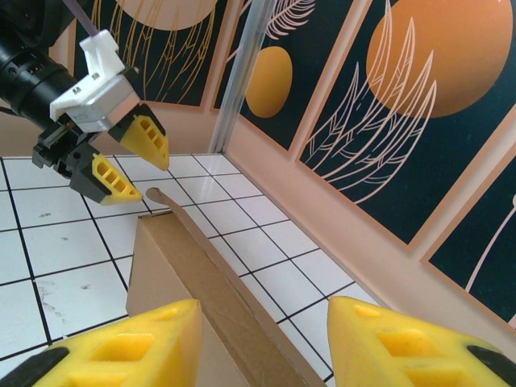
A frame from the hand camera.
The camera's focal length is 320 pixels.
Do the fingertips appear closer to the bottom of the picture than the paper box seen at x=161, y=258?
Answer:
yes
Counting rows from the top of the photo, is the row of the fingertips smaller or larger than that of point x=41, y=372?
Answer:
smaller
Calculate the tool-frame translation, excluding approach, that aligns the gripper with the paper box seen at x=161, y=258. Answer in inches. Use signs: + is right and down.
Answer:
[-3.8, 4.6]
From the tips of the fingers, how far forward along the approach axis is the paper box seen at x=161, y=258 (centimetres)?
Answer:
17.9
